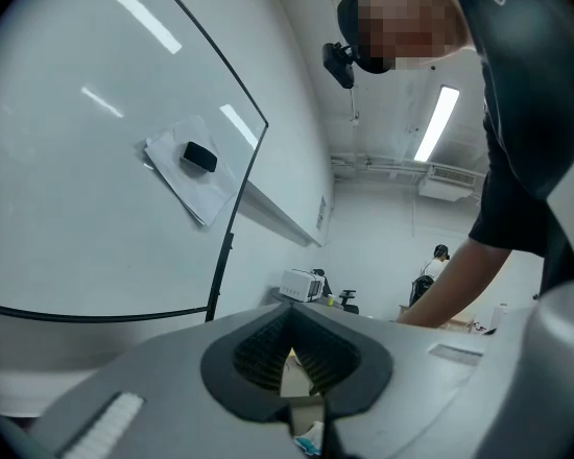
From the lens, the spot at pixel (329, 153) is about 9 ft away.
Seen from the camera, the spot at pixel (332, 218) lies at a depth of 11 ft.
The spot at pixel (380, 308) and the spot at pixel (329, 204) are 8 ft apart.
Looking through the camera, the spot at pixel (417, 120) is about 5 ft away.
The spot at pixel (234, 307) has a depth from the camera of 4 ft.
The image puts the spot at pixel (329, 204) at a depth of 10 ft.
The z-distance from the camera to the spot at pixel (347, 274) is 10 ft.
